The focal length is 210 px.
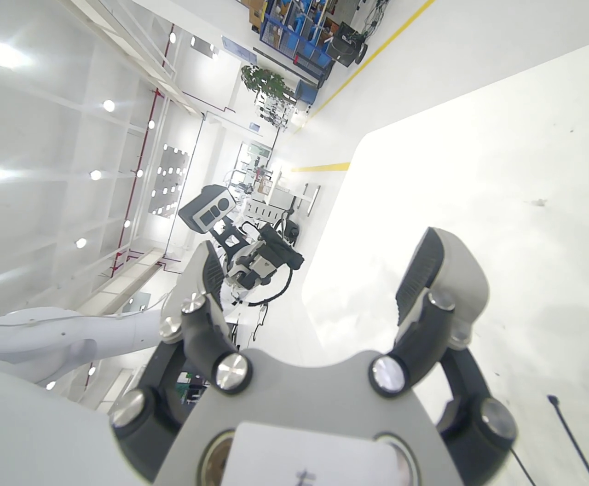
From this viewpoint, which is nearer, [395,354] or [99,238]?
[395,354]

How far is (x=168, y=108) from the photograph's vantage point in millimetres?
6172

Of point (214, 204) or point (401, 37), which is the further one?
point (401, 37)

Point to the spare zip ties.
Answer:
(563, 421)

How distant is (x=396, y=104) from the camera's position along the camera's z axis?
1.777 meters

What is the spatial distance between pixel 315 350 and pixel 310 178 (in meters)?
2.524

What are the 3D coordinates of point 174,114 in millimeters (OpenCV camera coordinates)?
(-4169, -3424, 6208)

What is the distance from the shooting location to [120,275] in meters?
5.723

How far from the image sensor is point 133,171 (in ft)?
19.035

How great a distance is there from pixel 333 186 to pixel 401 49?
57.39 inches

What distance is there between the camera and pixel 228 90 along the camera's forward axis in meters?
6.140

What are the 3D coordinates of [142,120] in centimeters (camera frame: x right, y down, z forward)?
(-472.1, -296.3, 570.3)

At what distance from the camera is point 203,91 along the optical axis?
6.090 meters

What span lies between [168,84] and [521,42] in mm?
7053

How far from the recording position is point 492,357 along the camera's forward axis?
0.215 meters

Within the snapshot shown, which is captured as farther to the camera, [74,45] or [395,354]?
[74,45]

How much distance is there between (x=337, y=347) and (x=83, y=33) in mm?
6387

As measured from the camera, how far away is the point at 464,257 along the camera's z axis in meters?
0.079
